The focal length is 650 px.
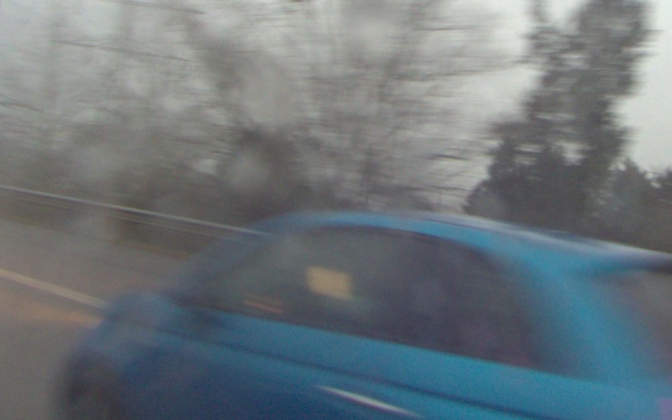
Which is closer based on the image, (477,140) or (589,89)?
(477,140)

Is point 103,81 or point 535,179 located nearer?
point 103,81

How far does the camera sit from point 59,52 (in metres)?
28.2

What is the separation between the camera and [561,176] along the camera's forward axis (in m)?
36.9

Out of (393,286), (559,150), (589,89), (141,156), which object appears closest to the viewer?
(393,286)

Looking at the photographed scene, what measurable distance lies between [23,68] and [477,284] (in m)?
28.6

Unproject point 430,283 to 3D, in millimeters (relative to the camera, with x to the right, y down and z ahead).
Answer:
(329, 245, 2238)

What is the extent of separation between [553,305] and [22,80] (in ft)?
92.0

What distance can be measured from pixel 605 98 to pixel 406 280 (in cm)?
3541

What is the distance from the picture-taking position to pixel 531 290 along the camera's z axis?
1965 mm

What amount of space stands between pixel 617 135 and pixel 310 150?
68.1 ft

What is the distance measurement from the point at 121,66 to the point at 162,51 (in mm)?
2594

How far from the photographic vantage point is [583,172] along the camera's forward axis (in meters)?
35.4

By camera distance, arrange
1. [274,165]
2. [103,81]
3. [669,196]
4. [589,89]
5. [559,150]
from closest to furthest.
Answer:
[274,165] < [103,81] < [589,89] < [559,150] < [669,196]

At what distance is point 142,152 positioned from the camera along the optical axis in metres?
23.4

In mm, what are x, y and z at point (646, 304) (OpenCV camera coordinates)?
(932, 275, 1861)

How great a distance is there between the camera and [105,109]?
27.1m

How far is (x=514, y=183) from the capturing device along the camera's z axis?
3822cm

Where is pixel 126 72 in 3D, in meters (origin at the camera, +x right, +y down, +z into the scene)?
(-7.74, -4.97, 25.86)

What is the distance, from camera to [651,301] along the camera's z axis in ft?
6.15

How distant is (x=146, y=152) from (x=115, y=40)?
12.4ft

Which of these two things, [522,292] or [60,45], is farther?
[60,45]

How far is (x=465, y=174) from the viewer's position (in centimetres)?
2501
